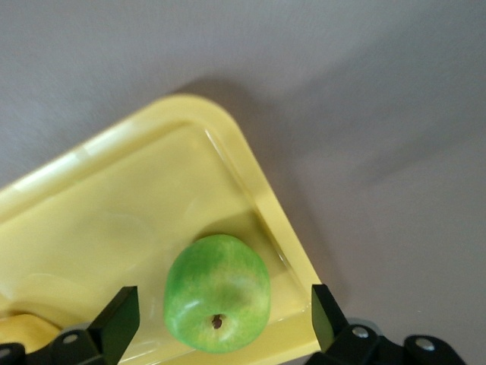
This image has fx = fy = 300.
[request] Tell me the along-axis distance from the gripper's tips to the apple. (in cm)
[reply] 3.8
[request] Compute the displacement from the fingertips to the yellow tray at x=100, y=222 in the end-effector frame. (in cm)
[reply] 10.9 left, 1.8 up and 8.3 forward
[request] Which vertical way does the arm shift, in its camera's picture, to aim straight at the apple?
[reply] down
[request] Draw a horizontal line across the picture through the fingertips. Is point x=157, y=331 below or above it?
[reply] below
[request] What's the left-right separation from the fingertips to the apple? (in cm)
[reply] 0.8 left
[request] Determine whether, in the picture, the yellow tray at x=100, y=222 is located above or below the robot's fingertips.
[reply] above
